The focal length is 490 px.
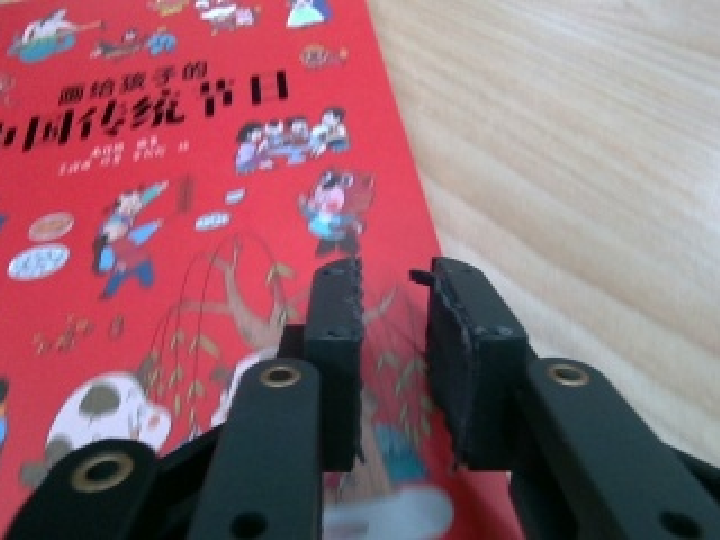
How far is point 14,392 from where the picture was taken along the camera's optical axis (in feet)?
0.378

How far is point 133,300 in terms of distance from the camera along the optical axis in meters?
0.126

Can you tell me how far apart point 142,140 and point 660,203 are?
0.523 ft

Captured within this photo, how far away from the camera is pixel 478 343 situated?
0.240 ft

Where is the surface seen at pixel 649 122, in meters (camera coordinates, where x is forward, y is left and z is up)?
(0.157, -0.093, 0.047)

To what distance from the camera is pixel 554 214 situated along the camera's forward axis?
0.142 meters

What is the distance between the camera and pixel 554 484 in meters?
0.065

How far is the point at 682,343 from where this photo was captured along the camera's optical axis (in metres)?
0.119

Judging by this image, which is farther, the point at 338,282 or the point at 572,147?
the point at 572,147

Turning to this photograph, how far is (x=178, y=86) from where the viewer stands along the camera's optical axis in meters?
0.170

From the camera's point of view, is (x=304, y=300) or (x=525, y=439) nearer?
(x=525, y=439)

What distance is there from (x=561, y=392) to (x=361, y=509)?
5.1 cm

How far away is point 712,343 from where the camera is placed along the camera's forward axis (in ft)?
0.388

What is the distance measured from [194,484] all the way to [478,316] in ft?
0.157

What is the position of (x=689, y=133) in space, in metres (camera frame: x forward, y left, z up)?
(0.153, -0.103, 0.043)

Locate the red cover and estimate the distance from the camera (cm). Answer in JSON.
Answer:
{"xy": [104, 203], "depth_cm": 14.4}

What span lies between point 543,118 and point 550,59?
31 millimetres

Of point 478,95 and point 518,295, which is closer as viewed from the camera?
point 518,295
